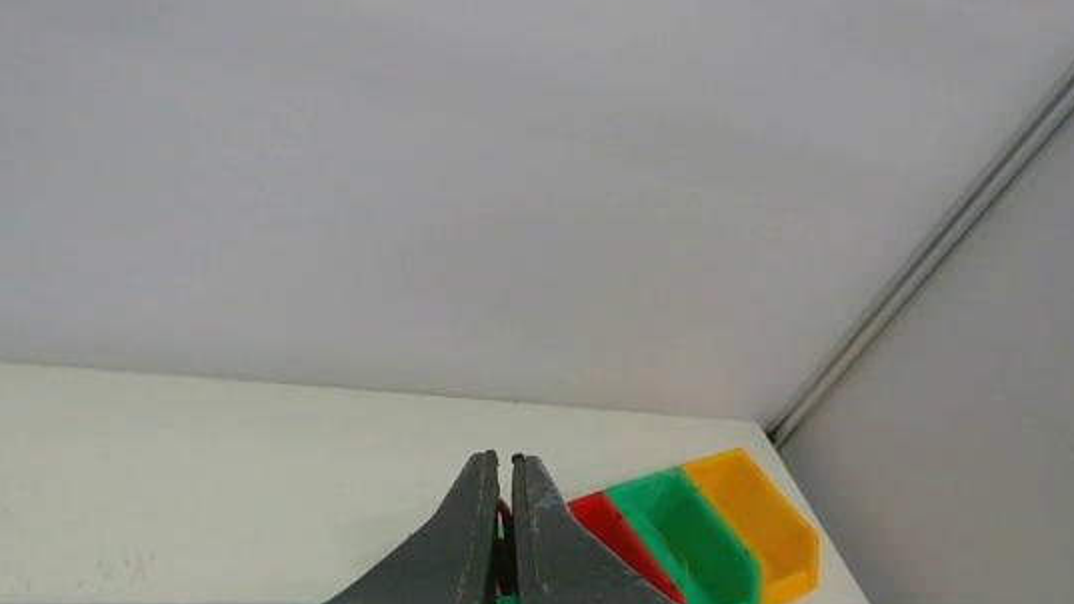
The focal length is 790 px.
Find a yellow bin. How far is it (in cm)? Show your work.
Pixel: (779, 537)
Endpoints: (722, 452), (802, 593)
Span in pixels = √((802 − 722)² + (593 − 452)²) = 162 px
Real span ≈ 18.3 cm
Depth = focal length × real span / span in pixels = 790 × 18.3 / 162 = 89.2 cm
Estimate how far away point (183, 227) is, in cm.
68.3
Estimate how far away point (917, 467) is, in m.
0.98
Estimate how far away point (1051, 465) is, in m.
0.84
